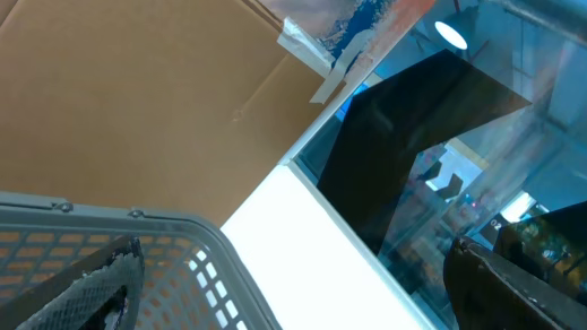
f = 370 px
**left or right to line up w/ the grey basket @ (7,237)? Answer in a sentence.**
It's left for the grey basket @ (7,237).

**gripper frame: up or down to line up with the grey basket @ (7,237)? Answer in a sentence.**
Shift down.

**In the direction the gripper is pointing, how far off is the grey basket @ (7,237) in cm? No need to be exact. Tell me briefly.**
23 cm from the fingertips.

